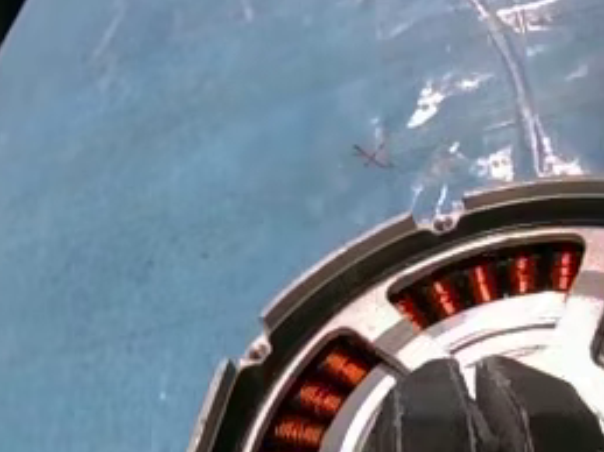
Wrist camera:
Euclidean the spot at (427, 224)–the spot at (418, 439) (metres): 0.08
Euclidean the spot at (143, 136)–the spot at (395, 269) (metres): 0.12
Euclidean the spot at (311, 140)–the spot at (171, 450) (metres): 0.09
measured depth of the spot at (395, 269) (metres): 0.15
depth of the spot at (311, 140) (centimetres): 23
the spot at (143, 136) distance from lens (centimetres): 25
